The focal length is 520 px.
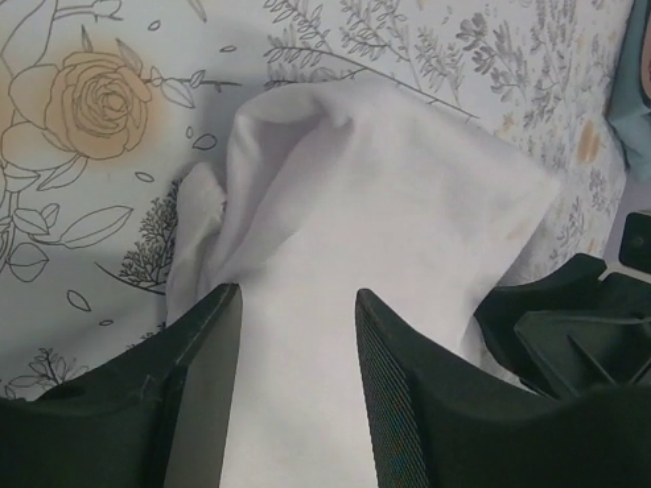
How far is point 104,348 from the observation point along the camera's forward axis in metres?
0.14

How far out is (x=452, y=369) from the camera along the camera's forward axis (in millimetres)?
88

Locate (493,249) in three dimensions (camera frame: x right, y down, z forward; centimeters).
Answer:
(9.0, 0.3, 28.3)

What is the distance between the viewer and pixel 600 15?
414mm

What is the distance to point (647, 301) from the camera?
32.1 centimetres

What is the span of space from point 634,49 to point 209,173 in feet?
1.55

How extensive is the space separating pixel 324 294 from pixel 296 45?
0.290 ft

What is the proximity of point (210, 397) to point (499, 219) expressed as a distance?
0.21 meters

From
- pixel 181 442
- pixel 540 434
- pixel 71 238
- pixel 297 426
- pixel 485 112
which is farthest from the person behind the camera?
pixel 485 112

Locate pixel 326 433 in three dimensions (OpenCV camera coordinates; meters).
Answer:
(0.000, 0.074, 0.205)

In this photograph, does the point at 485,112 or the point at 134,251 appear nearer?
the point at 134,251

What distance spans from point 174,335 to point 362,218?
0.11m

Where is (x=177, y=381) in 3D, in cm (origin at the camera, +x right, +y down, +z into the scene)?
(-2.3, 2.2, 8.0)

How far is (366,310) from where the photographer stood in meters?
0.12

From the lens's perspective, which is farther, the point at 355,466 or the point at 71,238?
the point at 355,466

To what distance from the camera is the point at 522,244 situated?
0.984ft

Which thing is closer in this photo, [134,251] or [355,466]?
[134,251]

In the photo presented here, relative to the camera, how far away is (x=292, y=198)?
0.16 meters

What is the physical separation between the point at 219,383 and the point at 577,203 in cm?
47.8

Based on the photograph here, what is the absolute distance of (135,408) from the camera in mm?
62

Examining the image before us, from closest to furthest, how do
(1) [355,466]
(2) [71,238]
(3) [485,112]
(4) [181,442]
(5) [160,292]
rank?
(4) [181,442] < (2) [71,238] < (5) [160,292] < (1) [355,466] < (3) [485,112]

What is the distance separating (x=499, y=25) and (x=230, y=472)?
0.840 feet

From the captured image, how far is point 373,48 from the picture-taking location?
201mm
